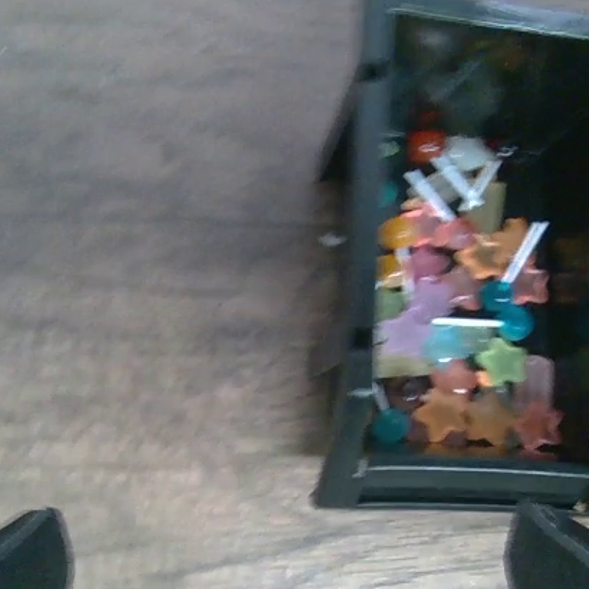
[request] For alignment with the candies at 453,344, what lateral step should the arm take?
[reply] 7.2 centimeters right.
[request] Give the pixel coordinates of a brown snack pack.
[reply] I don't see any brown snack pack in this image.
